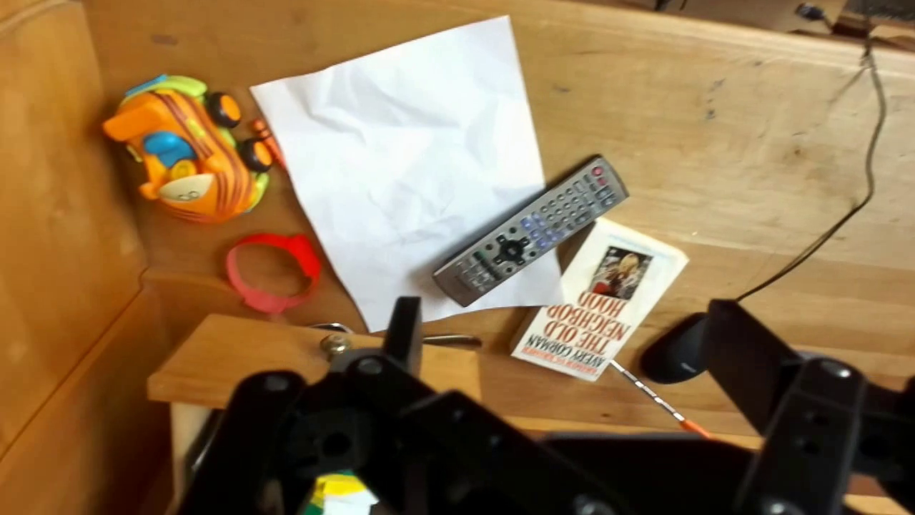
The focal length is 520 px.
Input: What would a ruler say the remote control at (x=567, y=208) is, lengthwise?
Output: 19.2 cm
